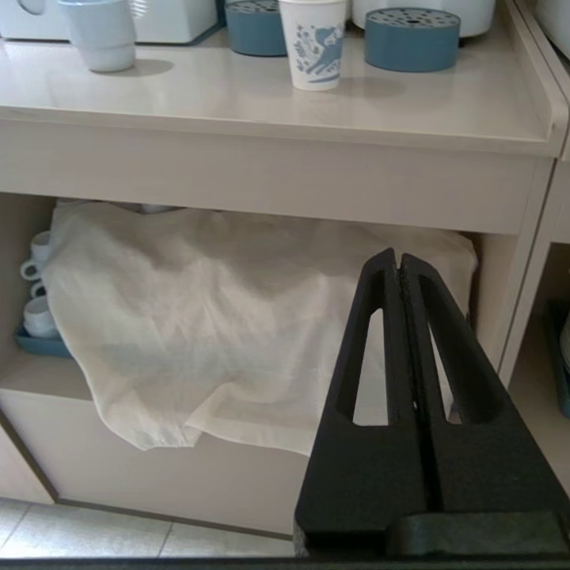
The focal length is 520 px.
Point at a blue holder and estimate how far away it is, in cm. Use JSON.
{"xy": [411, 34], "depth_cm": 61.0}
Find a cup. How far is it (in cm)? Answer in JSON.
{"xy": [305, 38], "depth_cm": 53.3}
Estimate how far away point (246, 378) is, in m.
0.837
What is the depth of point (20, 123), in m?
0.541
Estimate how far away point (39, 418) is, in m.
0.906
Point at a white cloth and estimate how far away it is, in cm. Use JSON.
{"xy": [199, 295], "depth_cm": 80.0}
